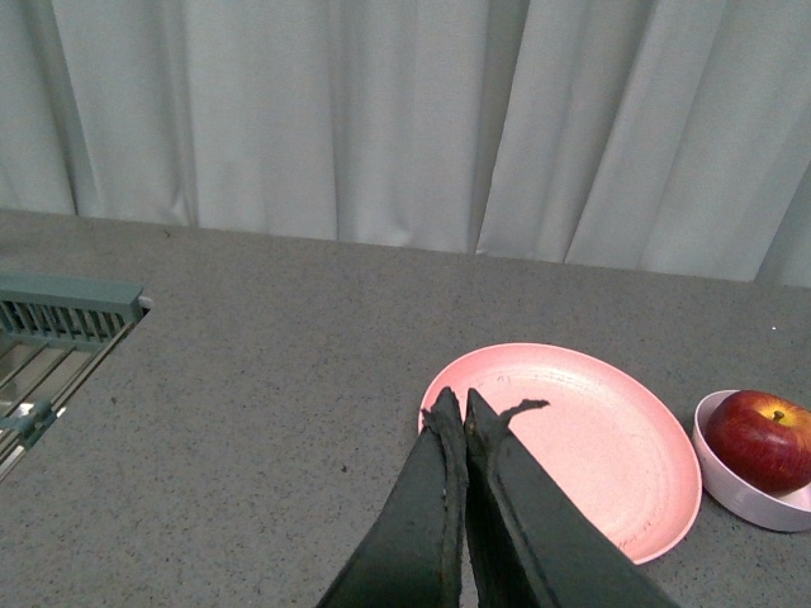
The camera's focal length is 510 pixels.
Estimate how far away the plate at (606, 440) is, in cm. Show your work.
Real size ~ 22.1 cm
Edge pixels: (470, 352), (695, 515)
Size in the image = sqrt((695 - 470)**2 + (515 - 352)**2) = 278 px
Depth = focal length * real size / size in the image = 510 * 22.1 / 278 = 40.5 cm
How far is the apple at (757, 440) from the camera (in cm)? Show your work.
Real size ~ 7.6 cm
Edge pixels: (757, 390), (757, 487)
Size in the image = 487 - 390 = 97 px
Depth = focal length * real size / size in the image = 510 * 7.6 / 97 = 40.0 cm
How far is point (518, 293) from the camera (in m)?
0.646
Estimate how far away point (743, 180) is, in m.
0.625
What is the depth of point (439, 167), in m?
0.664
